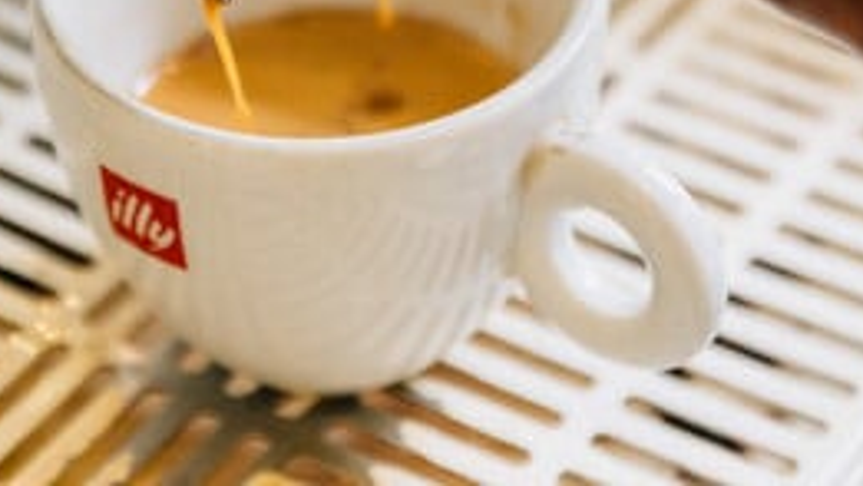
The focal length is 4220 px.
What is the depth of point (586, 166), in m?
0.479
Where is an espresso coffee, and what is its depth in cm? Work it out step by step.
Location: (328, 74)
Edges: (143, 87), (514, 64)
Size in pixels = sqrt((514 - 143)**2 + (87 - 64)**2) = 372 px
Real size ~ 4.6 cm
Distance = focal length * real size / size in pixels = 4220 * 4.6 / 372 = 52.2 cm
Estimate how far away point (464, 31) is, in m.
0.533
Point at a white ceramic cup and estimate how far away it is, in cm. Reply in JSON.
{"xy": [378, 196], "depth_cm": 47.6}
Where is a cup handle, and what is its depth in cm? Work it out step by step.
Location: (653, 236)
Edges: (534, 153), (696, 352)
Size in pixels = sqrt((696 - 534)**2 + (352 - 153)**2) = 257 px
Real size ~ 2.9 cm
Distance = focal length * real size / size in pixels = 4220 * 2.9 / 257 = 47.6 cm
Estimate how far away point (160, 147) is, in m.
0.477
